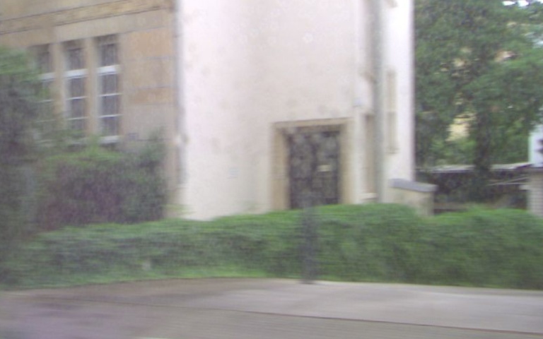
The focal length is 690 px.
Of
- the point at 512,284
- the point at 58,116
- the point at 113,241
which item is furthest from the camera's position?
the point at 512,284

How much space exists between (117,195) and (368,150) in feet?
31.7

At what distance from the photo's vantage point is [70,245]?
9345 mm

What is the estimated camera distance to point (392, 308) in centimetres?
794

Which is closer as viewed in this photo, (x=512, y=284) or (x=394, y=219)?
(x=394, y=219)

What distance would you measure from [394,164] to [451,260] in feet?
23.2

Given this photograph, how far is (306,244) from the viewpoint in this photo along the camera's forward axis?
1068 centimetres

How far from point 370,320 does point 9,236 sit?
4.77 metres

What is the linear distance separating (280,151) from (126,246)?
1029cm

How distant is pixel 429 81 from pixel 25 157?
73.5 feet

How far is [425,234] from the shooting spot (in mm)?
14864

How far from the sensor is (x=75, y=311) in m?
7.26

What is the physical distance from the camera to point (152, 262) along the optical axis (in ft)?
33.4

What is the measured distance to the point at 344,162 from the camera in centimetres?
1931

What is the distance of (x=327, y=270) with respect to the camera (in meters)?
12.7

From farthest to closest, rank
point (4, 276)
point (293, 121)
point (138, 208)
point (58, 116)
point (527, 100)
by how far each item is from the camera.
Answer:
point (527, 100)
point (293, 121)
point (58, 116)
point (138, 208)
point (4, 276)

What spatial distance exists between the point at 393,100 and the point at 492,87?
636 cm

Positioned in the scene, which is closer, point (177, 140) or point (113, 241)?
point (113, 241)

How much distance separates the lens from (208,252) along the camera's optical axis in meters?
10.9

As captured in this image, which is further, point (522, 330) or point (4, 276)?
point (4, 276)

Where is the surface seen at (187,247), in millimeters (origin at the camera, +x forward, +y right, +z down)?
(10734, -1301, 1165)

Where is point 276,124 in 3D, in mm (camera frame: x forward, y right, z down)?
(19689, 62, -1189)

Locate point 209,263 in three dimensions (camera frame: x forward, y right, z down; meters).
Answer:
(10.88, -0.98, 1.42)
